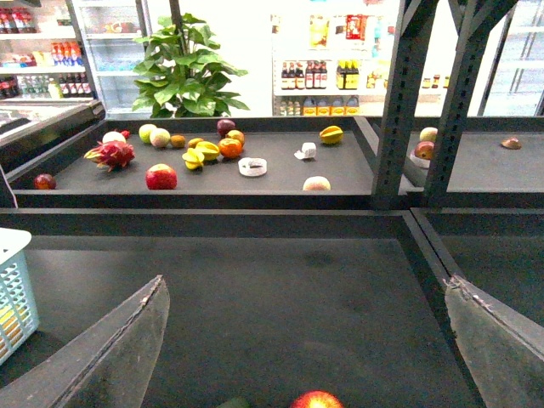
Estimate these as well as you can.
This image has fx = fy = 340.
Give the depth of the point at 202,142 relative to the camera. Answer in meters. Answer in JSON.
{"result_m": 1.40}
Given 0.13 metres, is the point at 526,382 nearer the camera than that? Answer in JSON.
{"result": true}
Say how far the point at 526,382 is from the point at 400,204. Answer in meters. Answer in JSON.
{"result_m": 0.93}
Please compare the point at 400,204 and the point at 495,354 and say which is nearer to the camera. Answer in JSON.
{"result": "point at 495,354"}
